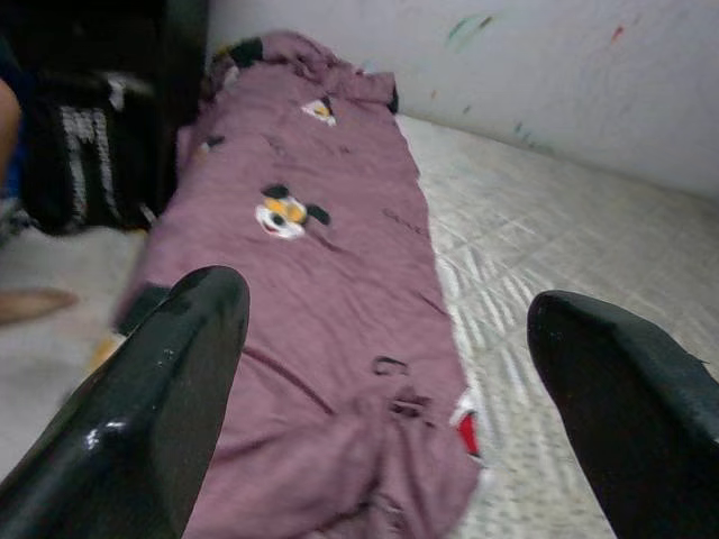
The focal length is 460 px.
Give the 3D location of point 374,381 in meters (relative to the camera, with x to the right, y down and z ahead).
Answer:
(0.013, 0.132, 0.542)

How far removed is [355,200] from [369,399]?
50.5 cm

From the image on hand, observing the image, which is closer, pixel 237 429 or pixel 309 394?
pixel 237 429

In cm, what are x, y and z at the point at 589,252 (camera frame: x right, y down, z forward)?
(52.0, -4.3, 104.2)

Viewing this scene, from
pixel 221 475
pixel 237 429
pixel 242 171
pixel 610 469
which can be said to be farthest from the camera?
pixel 242 171

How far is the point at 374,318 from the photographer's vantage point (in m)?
0.626

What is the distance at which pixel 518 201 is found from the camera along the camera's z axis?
1.158 m

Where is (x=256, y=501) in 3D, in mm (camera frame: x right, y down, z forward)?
(-84, 182, 355)

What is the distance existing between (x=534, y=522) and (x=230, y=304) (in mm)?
524

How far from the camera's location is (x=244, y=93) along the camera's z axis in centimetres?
109.7

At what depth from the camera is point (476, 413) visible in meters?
0.584

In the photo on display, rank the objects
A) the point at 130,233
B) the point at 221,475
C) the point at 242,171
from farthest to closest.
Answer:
the point at 130,233
the point at 242,171
the point at 221,475

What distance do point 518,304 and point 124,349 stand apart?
79.4 cm

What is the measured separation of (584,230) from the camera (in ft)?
3.721

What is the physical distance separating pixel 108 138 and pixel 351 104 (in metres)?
0.613

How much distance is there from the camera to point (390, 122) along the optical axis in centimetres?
121.4

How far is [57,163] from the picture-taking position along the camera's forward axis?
1068mm

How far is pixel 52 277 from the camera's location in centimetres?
105.3

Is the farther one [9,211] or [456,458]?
[9,211]

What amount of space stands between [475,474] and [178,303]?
461 mm

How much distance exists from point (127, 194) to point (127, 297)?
0.708 meters

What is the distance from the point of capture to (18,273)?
103.8cm
